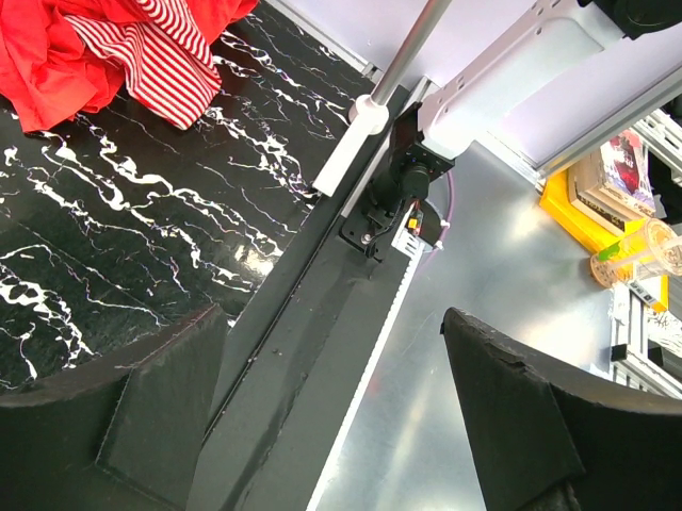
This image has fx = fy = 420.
Q: How far from the camera would you say pixel 359,266 is in m? Answer in JSON.
A: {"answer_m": 0.545}
Q: How far from the camera would you say pixel 564,323 is in m? Answer in JSON.
A: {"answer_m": 0.668}
Q: How far from the camera would you say pixel 26,278 is in m? Answer in JSON.
A: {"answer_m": 0.387}
Q: How far from the camera would you say pixel 107,401 is in m? Answer in JSON.
A: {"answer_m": 0.073}
